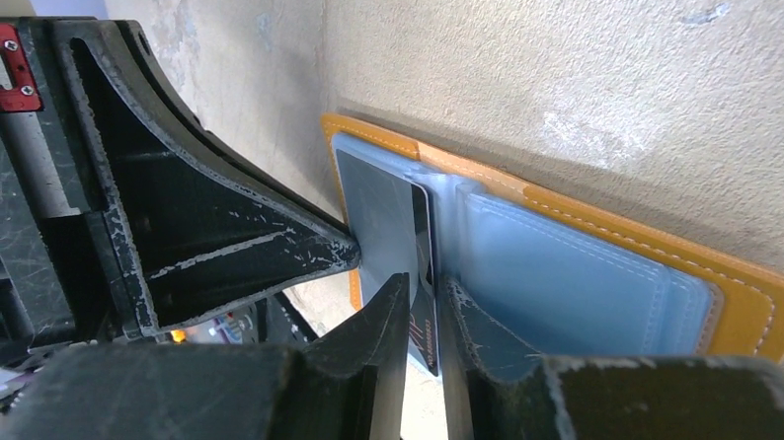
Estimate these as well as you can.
1. For someone behind the camera facing the same way, is the tan-orange card holder at (752, 315) on their left-hand side?
No.
2. Would tapping the tan-orange card holder at (752, 315) from the right move it closer to the middle of the image?
Yes.
